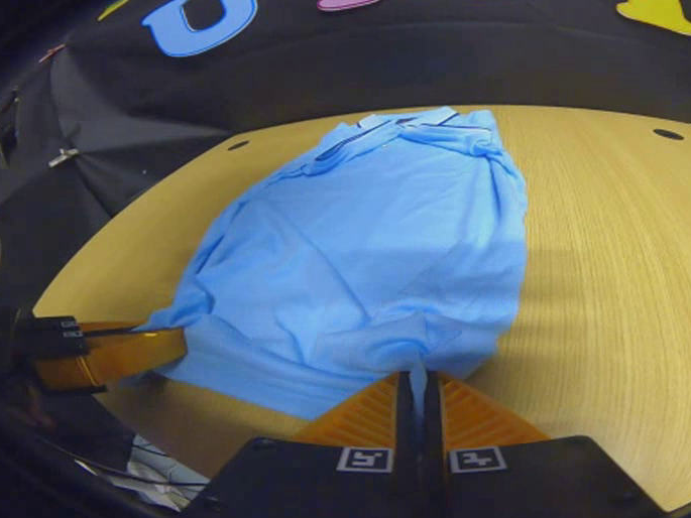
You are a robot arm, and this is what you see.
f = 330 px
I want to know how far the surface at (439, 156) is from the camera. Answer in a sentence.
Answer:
In this image, the depth of the surface at (439, 156) is roughly 370 millimeters.
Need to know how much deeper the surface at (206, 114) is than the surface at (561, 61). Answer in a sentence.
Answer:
The difference in camera distance, the surface at (206, 114) minus the surface at (561, 61), is 347 millimeters.
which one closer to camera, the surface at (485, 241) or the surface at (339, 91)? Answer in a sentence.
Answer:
When the surface at (485, 241) and the surface at (339, 91) are compared by distance to the camera, the closer is the surface at (485, 241).
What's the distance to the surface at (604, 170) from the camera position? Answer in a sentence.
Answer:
The z-distance from the camera to the surface at (604, 170) is 269 millimeters.
